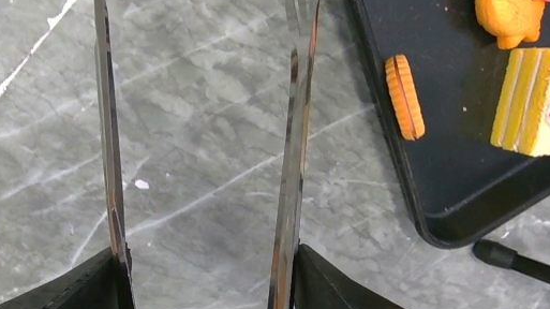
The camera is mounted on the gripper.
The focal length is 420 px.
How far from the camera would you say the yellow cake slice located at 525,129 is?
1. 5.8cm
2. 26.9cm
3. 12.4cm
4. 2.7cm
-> 2.
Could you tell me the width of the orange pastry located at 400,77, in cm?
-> 1.3cm
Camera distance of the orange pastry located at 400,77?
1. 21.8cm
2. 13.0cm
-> 1.
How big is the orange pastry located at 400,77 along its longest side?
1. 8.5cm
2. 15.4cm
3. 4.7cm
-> 3.
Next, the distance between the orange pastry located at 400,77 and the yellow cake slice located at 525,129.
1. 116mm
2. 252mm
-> 1.
